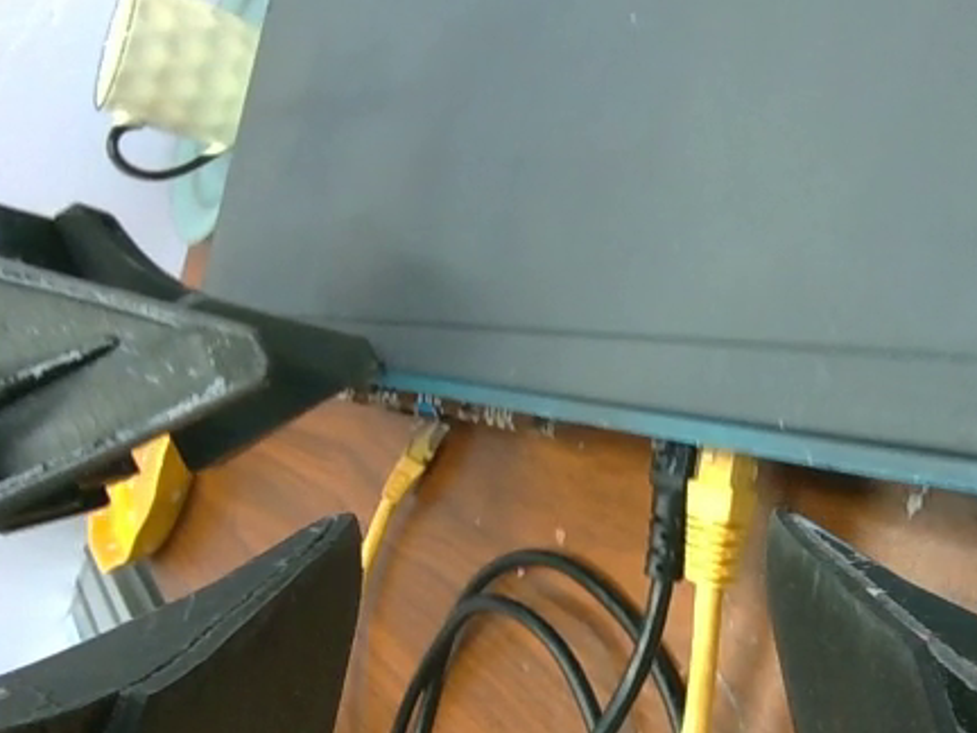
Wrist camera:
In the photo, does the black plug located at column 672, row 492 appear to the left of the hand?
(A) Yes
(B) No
(B)
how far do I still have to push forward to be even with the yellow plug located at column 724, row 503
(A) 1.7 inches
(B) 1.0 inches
(B)
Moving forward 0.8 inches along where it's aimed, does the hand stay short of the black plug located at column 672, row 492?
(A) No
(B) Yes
(B)
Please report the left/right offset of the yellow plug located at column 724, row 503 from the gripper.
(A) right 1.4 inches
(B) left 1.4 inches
(A)
